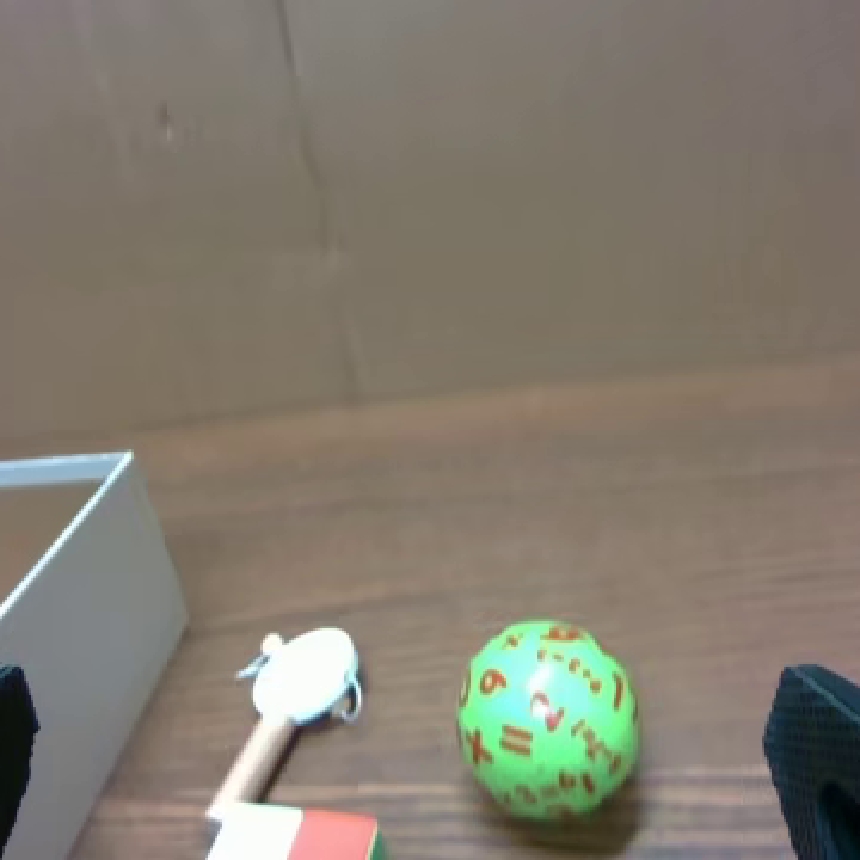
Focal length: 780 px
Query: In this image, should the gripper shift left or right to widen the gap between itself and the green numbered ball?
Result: left
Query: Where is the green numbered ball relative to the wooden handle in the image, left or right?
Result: right
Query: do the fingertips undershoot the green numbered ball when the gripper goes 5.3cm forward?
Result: yes
